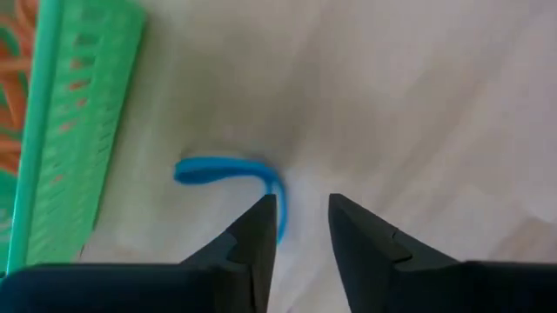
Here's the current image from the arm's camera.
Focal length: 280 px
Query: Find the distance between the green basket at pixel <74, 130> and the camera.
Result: 94 millimetres
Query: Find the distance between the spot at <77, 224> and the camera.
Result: 128 millimetres
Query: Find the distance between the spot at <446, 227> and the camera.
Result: 129 millimetres
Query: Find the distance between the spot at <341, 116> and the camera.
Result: 119 millimetres
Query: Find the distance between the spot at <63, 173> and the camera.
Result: 98 millimetres
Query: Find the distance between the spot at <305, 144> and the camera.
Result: 125 millimetres
